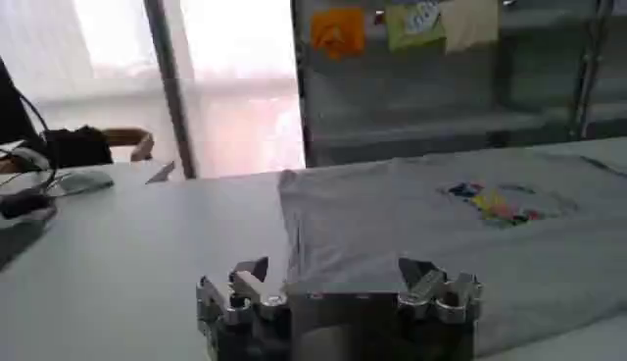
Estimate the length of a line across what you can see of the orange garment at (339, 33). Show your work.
True size ≈ 17.6 cm
Endpoints: (311, 33), (363, 33)
Size in pixels = 363 − 311 = 52 px
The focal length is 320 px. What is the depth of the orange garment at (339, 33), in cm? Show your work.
Distance from the camera = focal length × true size / size in pixels = 320 × 17.6 / 52 = 108.3 cm
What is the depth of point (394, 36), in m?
1.07
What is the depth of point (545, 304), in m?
0.28
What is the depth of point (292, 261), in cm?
38.0
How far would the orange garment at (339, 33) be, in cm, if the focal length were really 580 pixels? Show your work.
Distance from the camera = focal length × true size / size in pixels = 580 × 17.6 / 52 = 196.3 cm
